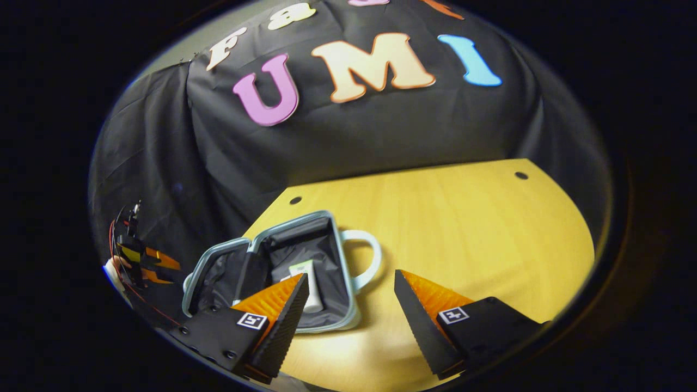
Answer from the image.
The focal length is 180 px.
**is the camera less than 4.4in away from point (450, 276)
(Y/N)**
N

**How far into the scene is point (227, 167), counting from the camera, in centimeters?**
about 77.9cm

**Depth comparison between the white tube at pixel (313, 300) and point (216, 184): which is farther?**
point (216, 184)

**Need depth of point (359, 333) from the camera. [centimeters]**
about 22.5cm

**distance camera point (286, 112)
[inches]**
about 21.7in

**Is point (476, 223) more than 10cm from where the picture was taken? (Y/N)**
Y

